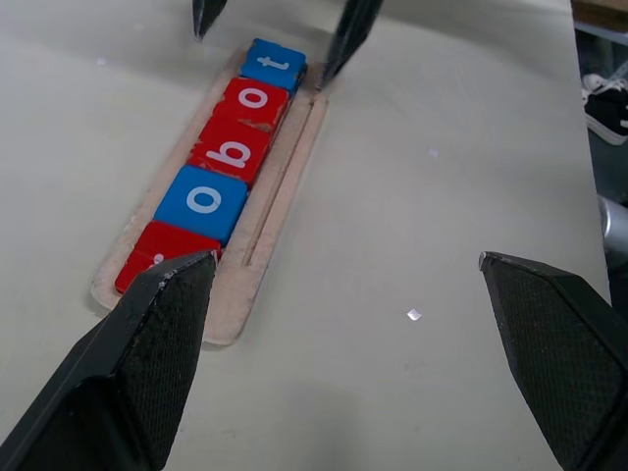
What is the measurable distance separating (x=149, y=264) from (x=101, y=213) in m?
0.038

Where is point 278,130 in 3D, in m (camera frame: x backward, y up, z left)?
(-0.195, 0.054, 0.018)

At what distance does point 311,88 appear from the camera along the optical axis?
0.214 m

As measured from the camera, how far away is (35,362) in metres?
0.132

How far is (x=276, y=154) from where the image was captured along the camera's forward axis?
0.611ft

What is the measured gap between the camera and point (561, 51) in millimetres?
279

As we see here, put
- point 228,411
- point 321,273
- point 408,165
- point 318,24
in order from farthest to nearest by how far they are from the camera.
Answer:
point 318,24 → point 408,165 → point 321,273 → point 228,411

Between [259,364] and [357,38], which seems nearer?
[259,364]

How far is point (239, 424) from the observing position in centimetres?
12.8

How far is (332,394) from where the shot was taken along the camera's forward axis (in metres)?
0.138

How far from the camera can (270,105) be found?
7.71 inches

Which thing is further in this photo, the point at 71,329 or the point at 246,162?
the point at 246,162

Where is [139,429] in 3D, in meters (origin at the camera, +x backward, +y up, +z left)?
(-0.061, -0.031, 0.028)

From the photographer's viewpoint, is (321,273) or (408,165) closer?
(321,273)

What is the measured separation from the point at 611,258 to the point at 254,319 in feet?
1.090

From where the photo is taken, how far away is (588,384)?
6.2 cm

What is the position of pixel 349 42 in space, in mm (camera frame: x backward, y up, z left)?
(-195, 99, -18)

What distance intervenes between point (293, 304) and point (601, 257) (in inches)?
6.07

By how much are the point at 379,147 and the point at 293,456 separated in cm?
14.7

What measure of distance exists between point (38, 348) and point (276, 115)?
0.140 metres

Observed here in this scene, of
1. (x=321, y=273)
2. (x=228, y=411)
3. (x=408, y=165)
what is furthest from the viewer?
(x=408, y=165)

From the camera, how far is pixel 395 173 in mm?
195
